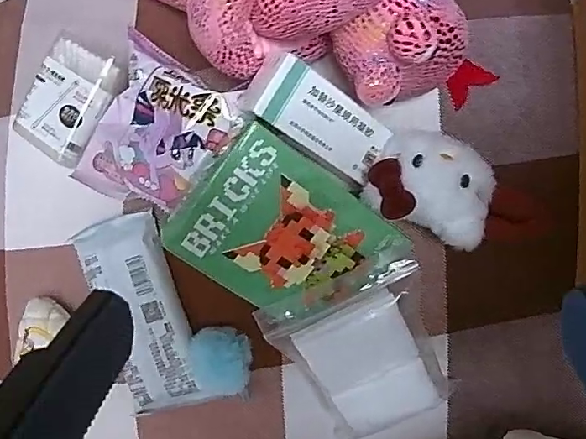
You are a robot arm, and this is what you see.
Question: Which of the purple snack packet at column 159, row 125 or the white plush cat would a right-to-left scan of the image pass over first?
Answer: The white plush cat.

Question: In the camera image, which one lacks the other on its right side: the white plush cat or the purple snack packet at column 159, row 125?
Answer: The white plush cat.

